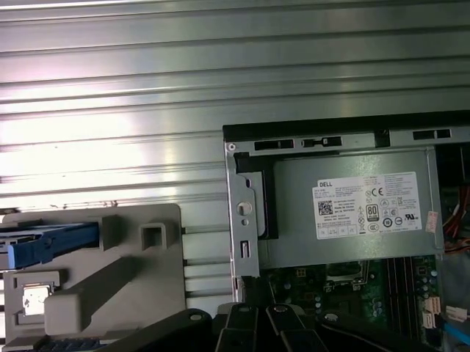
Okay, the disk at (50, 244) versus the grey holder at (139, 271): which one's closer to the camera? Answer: disk
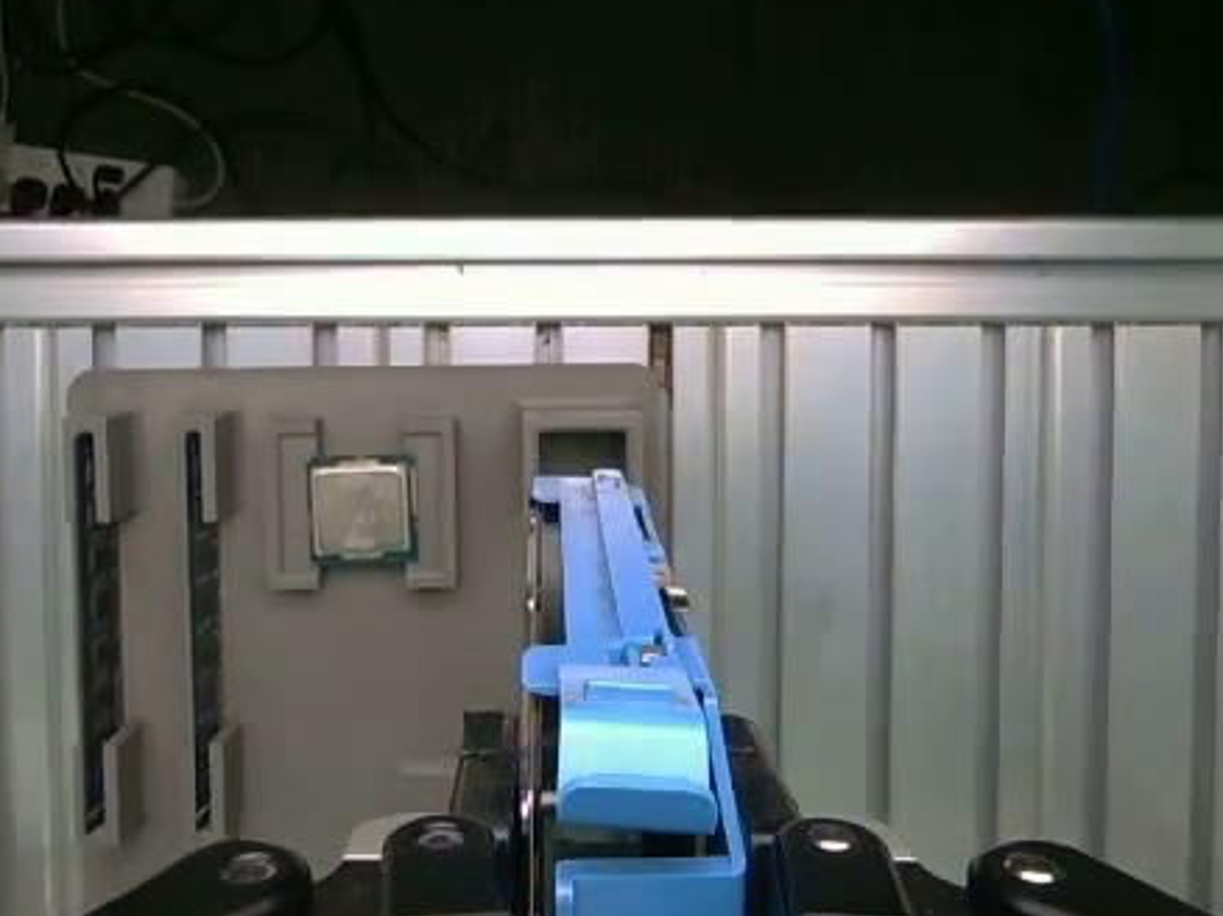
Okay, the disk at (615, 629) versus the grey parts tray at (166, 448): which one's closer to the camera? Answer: disk
